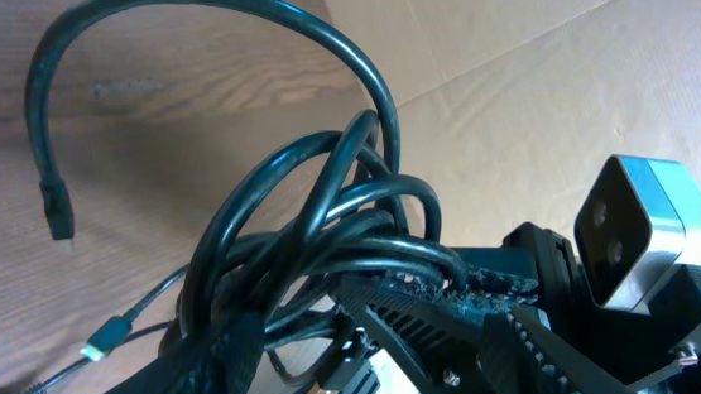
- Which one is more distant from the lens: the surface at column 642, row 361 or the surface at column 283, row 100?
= surface at column 283, row 100
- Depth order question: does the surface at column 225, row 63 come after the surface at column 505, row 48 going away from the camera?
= No.
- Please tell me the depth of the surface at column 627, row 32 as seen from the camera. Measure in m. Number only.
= 0.648
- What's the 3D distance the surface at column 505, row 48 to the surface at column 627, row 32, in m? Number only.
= 0.197
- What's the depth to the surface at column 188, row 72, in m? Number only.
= 0.536
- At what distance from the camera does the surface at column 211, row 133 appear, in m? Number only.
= 0.536
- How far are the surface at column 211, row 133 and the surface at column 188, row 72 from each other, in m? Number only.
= 0.084
